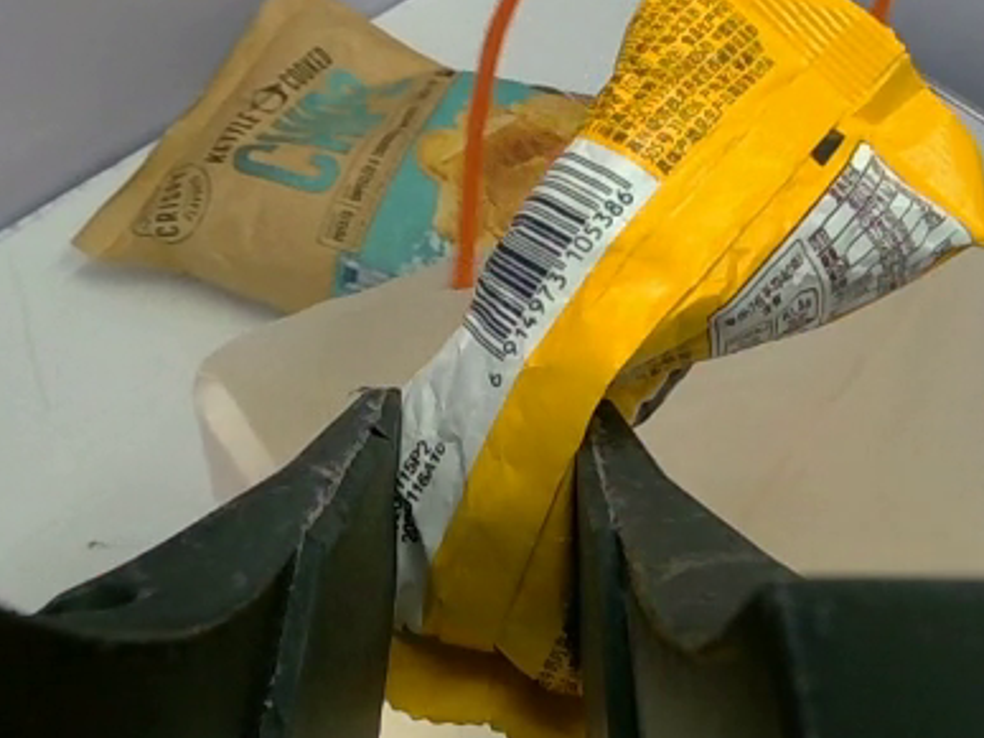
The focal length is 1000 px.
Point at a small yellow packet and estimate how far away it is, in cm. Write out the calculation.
Location: (766, 171)
Endpoints: (454, 720), (875, 17)
Size in the image = √((875 − 454)² + (720 − 17)²) = 819 px
True size ≈ 11.1 cm
Distance from the camera = focal length × true size / size in the image = 1000 × 11.1 / 819 = 13.6 cm
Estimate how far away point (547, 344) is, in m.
0.121
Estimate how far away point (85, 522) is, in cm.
44.2
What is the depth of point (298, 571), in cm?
8.3
